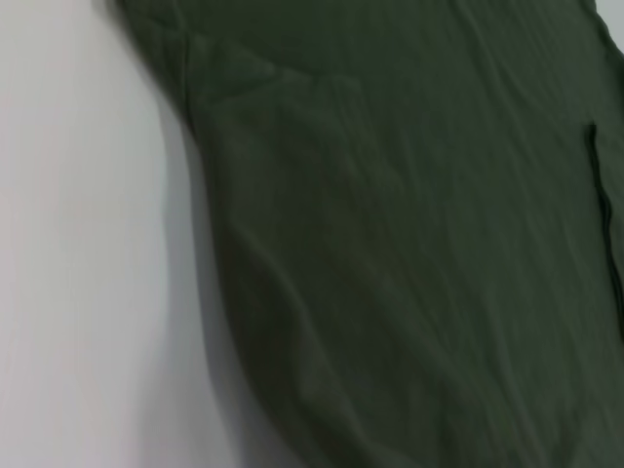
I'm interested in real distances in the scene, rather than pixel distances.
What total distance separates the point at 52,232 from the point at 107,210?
0.78 inches

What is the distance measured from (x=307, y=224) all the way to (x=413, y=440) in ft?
0.31

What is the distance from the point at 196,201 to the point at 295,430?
0.09 metres

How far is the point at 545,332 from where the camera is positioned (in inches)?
12.66

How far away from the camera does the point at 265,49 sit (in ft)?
0.86

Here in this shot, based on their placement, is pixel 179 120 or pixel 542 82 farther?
pixel 542 82

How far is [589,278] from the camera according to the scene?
375mm

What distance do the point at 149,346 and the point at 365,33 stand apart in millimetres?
213

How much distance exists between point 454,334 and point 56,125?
0.19 m

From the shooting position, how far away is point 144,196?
20.4 centimetres

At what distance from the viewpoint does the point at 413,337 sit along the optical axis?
253 mm

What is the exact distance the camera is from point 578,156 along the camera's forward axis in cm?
43.3

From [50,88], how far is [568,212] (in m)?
0.32

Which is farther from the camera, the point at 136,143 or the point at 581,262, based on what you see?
the point at 581,262

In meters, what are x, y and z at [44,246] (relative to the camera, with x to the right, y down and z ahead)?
(-0.077, 0.002, 0.177)

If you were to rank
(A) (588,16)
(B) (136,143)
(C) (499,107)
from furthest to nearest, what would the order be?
(A) (588,16) → (C) (499,107) → (B) (136,143)

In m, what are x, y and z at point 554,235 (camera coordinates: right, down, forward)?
(0.153, -0.002, 0.368)

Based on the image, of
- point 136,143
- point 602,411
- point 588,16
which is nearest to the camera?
point 136,143

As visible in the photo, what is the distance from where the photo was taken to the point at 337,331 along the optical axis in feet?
0.75

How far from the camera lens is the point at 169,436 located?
0.584 ft

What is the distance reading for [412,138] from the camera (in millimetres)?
312

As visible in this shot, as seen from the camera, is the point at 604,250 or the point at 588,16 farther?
the point at 588,16

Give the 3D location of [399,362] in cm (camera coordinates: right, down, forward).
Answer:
(3.8, 5.1, 24.2)
